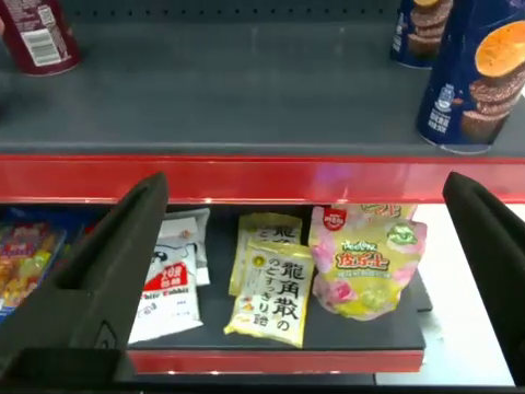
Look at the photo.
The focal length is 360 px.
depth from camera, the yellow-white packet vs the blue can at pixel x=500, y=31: farther
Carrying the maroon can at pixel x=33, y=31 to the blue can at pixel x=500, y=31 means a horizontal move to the right in the frame.
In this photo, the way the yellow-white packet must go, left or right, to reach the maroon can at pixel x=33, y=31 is left.
